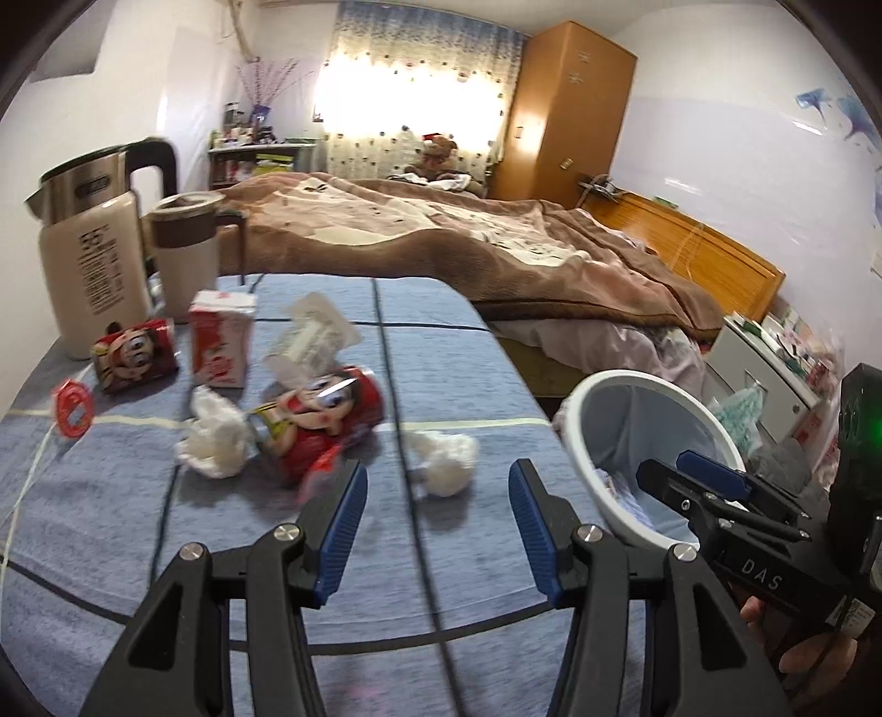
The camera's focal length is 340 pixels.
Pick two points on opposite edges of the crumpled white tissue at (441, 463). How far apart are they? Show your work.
True span ≈ 4.1 cm
Edges: (441, 432), (441, 497)
Span in the image = 497 − 432 = 65 px
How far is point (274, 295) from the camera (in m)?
0.37
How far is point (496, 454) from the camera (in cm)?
25.0
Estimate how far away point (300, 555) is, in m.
0.07
